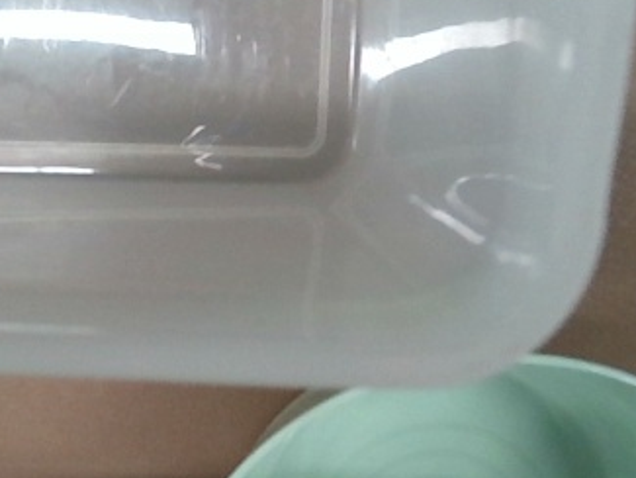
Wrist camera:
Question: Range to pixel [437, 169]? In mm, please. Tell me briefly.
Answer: About 148 mm from the camera.

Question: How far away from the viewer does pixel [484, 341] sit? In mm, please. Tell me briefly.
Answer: Approximately 71 mm.

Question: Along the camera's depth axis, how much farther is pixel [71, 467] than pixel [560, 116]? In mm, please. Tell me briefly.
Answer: Pixel [71, 467] is farther by 96 mm.

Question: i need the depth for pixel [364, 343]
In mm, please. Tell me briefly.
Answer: Looks like 73 mm.

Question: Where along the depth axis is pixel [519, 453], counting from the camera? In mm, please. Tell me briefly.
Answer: About 176 mm from the camera.

